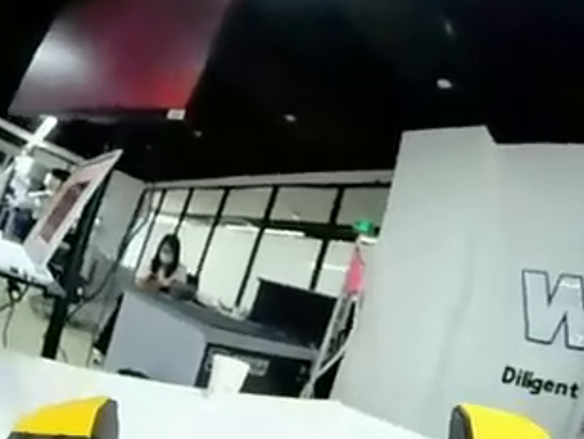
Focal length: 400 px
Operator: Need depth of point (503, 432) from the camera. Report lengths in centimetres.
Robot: Around 8.3 centimetres
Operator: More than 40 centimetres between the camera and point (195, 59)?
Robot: Yes
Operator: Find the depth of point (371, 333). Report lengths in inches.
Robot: Around 107.0 inches
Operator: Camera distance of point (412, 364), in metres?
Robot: Around 2.485 metres
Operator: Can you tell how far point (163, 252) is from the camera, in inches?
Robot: Around 128.3 inches
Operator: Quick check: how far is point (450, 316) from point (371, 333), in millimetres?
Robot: Around 579 millimetres
